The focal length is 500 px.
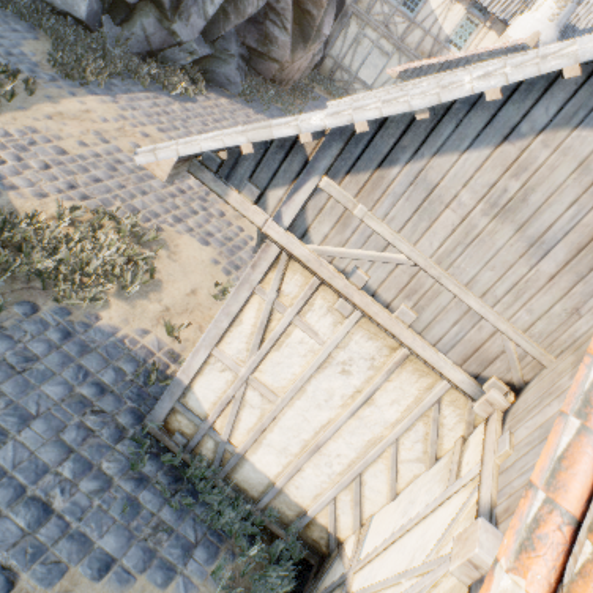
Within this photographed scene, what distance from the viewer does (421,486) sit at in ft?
15.2

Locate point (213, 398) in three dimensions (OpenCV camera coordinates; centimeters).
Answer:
(-78, 100, 546)

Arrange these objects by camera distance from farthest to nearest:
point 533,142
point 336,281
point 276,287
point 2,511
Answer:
point 2,511 → point 276,287 → point 336,281 → point 533,142

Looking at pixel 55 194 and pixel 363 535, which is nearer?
pixel 363 535

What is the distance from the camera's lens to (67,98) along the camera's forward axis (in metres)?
9.64

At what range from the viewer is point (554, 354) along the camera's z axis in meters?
3.59

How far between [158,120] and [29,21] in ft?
10.8

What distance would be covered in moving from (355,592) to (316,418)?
1435 millimetres

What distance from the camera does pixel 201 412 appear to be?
5.62m

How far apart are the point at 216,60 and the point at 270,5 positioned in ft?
7.83

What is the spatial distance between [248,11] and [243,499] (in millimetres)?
12171

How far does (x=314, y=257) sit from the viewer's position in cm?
403

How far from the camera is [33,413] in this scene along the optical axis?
558cm

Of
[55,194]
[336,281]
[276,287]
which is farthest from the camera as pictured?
[55,194]

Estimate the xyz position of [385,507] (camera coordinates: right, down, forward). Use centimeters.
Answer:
(92, 205, 513)

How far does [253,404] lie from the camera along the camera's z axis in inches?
208

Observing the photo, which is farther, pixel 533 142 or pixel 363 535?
pixel 363 535

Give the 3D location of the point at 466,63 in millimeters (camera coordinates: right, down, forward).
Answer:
(4365, -5991, 11926)

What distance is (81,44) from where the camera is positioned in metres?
10.6

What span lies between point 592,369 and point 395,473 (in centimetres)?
377

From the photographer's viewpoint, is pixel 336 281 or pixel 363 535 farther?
pixel 363 535

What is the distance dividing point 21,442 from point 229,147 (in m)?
3.48

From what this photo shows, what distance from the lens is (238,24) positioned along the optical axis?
1385 centimetres
